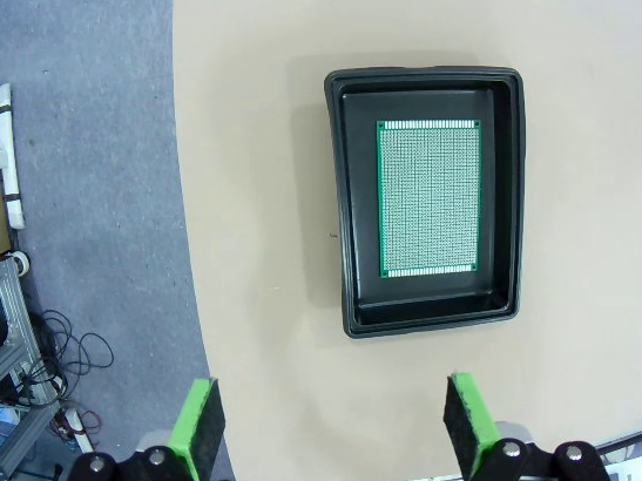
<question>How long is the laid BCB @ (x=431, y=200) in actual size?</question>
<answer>Around 119 millimeters long.</answer>
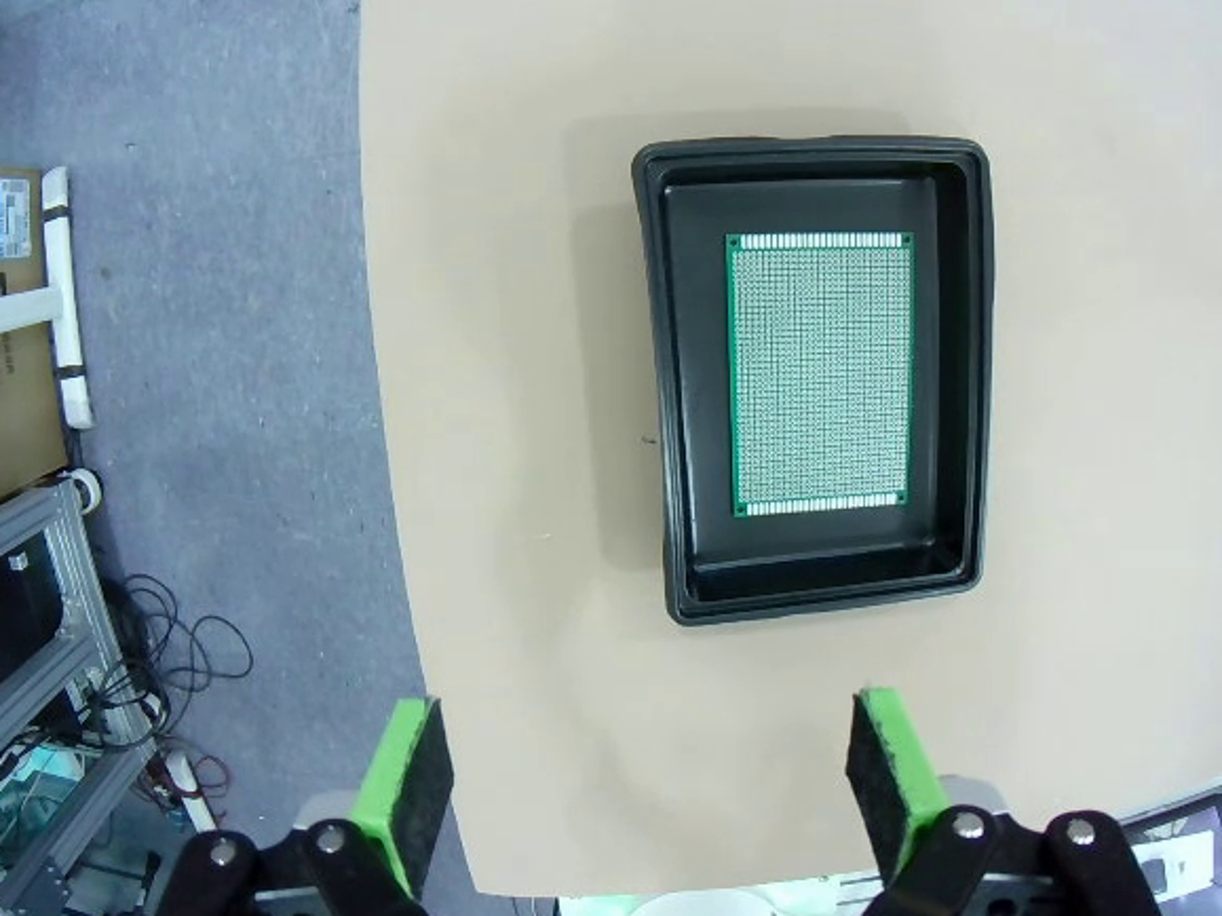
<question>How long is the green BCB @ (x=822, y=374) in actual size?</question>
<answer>Around 119 millimeters long.</answer>
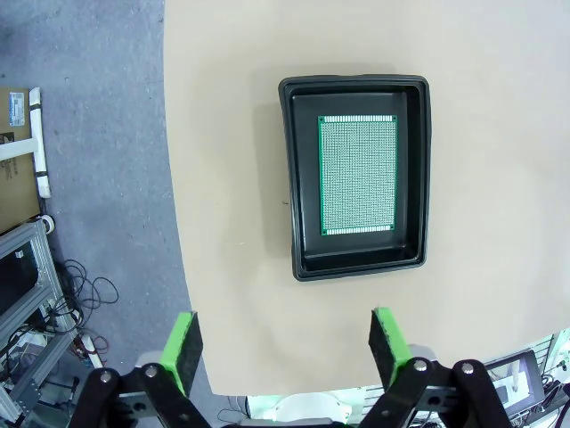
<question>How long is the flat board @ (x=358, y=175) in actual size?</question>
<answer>Around 119 millimeters long.</answer>
